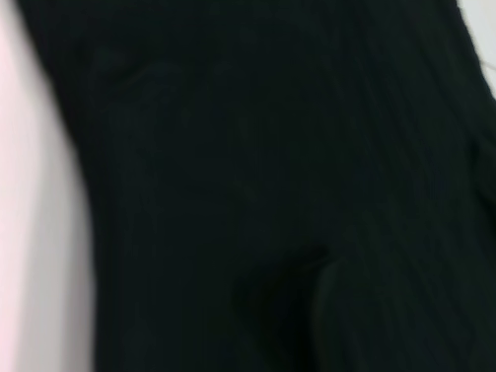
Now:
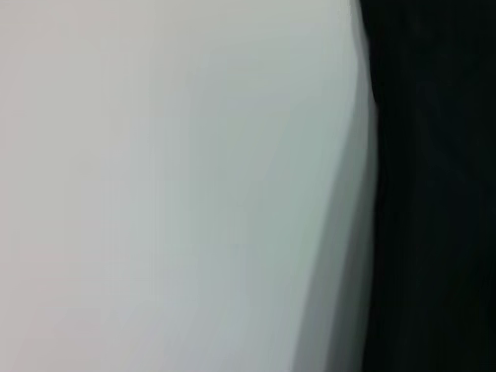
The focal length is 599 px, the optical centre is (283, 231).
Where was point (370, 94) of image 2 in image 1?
[68, 142]
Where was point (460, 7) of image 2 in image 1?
[174, 14]
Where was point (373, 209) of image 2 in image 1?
[94, 275]
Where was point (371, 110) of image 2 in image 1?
[73, 160]
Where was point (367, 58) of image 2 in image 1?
[57, 101]
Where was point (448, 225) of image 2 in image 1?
[195, 263]
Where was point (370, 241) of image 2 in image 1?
[95, 314]
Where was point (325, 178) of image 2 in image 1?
[17, 260]
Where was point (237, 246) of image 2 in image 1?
out of view
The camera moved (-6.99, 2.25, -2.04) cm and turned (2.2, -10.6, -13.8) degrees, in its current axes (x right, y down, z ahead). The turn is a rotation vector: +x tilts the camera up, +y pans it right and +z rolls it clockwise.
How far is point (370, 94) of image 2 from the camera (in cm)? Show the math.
In image 1: (68, 142)
Lens distortion: small
Corrected for the turn = (68, 142) rotated by (-2.2, 10.6, 13.8) degrees = (209, 135)
Shift in x = 209 − 370 = -161 px
Pixels from centre = 209 − 283 = -74 px
Depth = (focal length × move right − pixels from centre × move ahead) ÷ shift = (599 × (-6.99) − (-74) × (-2.04)) ÷ (-161) = (-4187.01 − 150.96) ÷ (-161) = -4337.97 ÷ (-161) = 26.9 cm
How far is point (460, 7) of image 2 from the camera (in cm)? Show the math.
In image 1: (174, 14)
Lens distortion: small
Corrected for the turn = (174, 14) rotated by (-2.2, 10.6, 13.8) degrees = (336, 35)
Shift in x = 336 − 460 = -124 px
Pixels from centre = 336 − 283 = 53 px
Depth = (focal length × move right − pixels from centre × move ahead) ÷ shift = (599 × (-6.99) − 53 × (-2.04)) ÷ (-124) = (-4187.01 − (-108.12)) ÷ (-124) = -4078.89 ÷ (-124) = 32.9 cm
